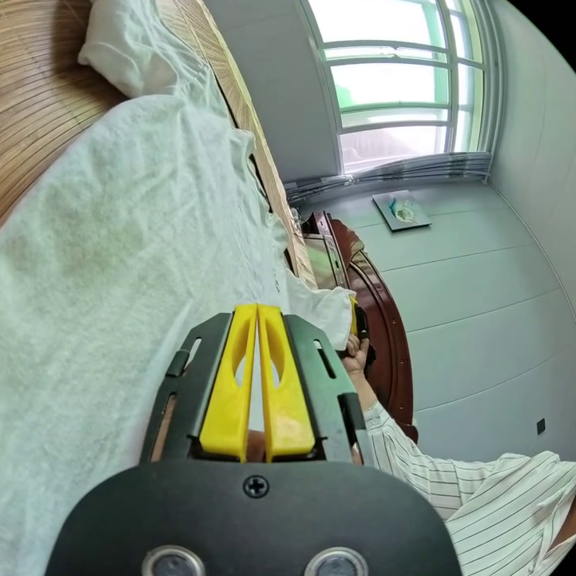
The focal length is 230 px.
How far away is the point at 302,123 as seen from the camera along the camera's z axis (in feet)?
8.423

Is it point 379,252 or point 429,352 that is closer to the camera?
point 429,352

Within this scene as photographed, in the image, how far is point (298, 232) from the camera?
2.618 m

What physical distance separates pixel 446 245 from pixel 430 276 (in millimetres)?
630

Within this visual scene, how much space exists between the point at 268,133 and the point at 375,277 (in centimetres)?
225.8

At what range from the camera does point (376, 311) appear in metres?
2.346

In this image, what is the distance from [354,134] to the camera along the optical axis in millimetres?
2920

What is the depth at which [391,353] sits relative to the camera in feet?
6.776

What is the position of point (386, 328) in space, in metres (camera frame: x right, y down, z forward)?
(1.027, 0.398, 2.222)

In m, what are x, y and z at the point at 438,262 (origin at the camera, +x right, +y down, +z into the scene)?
(1.928, -0.362, 2.582)

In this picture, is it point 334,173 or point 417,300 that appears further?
point 334,173

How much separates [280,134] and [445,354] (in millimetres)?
3235

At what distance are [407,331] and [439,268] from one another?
101.2 centimetres

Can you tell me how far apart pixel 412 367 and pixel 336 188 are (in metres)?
2.769

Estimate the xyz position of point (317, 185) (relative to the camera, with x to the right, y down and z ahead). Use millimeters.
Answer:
(484, -1574, 3335)

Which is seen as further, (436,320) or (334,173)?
(334,173)

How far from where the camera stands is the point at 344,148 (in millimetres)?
3118

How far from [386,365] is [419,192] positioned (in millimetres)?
2957

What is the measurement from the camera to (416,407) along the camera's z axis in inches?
70.82

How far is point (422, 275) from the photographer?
254.6 centimetres

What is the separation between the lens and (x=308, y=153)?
2.977m
